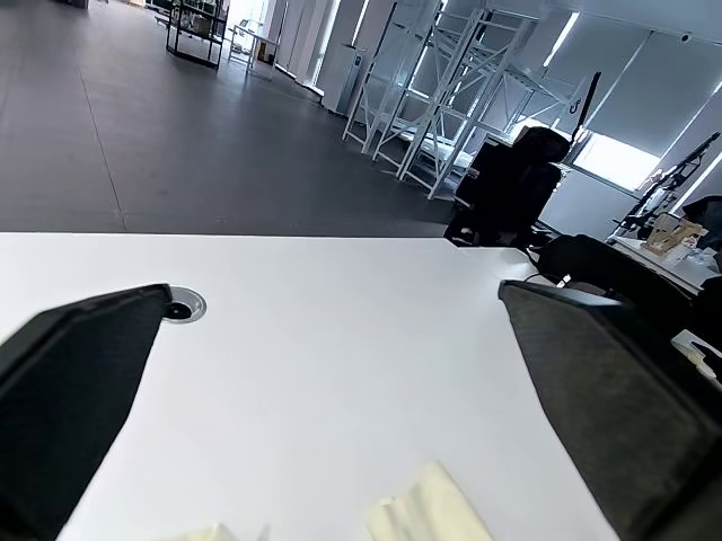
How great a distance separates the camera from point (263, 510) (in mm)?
251

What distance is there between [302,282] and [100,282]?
0.793 ft

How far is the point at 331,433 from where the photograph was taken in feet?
1.064

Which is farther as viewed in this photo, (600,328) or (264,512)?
(264,512)

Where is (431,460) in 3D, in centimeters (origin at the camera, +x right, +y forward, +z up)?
(7.1, 34.2, -17.5)

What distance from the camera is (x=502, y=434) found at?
0.413 m

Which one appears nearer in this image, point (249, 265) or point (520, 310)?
point (520, 310)

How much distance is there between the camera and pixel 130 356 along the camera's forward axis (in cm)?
8.1

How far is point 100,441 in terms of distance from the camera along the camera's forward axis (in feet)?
0.235

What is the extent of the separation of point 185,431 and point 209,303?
0.162m

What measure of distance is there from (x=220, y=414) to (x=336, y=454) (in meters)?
0.109

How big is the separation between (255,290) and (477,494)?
34.4 cm

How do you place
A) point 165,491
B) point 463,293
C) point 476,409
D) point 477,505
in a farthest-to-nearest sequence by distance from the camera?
point 463,293
point 476,409
point 477,505
point 165,491

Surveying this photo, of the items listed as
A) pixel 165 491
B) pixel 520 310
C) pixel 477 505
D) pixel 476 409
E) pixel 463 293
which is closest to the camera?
pixel 520 310

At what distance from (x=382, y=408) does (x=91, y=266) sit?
14.02 inches

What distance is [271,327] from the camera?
41.1 centimetres

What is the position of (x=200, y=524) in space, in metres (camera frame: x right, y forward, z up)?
(-0.108, 0.230, -0.161)

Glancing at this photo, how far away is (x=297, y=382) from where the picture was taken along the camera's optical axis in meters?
0.358

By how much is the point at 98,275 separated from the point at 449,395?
429 millimetres

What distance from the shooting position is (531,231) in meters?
0.363

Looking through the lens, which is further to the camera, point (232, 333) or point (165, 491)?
point (232, 333)

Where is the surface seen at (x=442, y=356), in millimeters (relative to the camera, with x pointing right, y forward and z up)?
(120, 498, -104)

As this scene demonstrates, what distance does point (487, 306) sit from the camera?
702 mm
